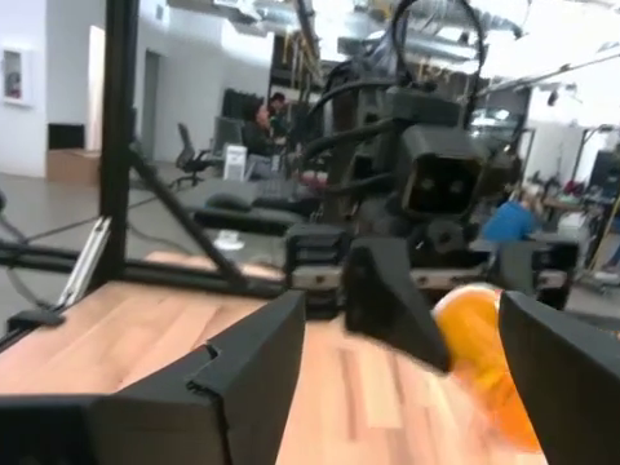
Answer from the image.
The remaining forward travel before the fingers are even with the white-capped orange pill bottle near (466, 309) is 7 cm.
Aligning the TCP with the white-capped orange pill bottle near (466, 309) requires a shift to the right.
